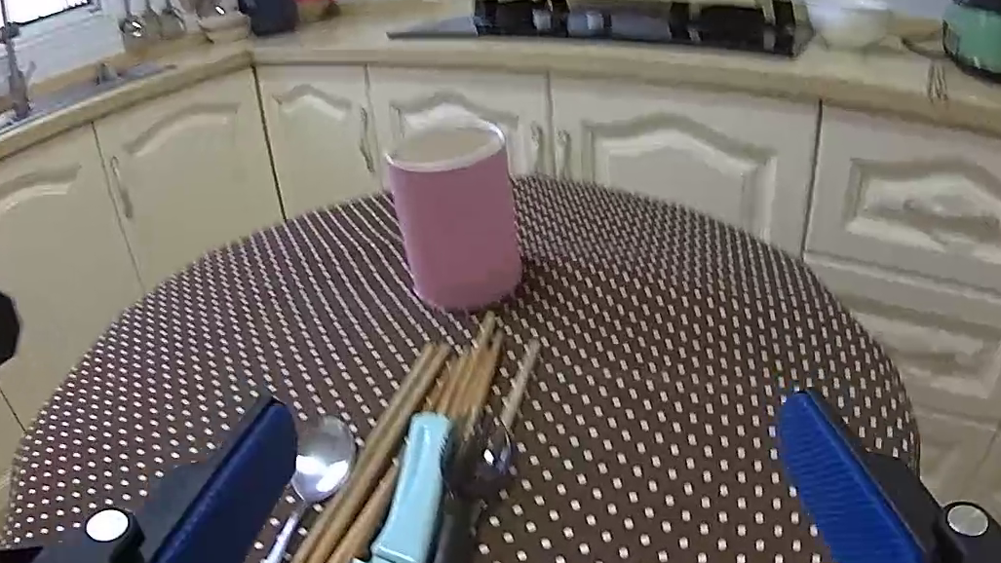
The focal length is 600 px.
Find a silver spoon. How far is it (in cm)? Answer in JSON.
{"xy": [322, 460], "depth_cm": 27.4}
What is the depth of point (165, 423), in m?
0.304
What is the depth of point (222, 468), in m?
0.080
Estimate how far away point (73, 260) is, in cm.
96.4
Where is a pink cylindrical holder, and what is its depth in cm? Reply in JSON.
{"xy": [454, 227], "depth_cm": 38.9}
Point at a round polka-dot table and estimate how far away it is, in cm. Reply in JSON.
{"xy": [681, 505], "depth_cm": 25.3}
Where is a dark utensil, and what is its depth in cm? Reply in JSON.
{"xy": [457, 544], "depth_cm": 23.1}
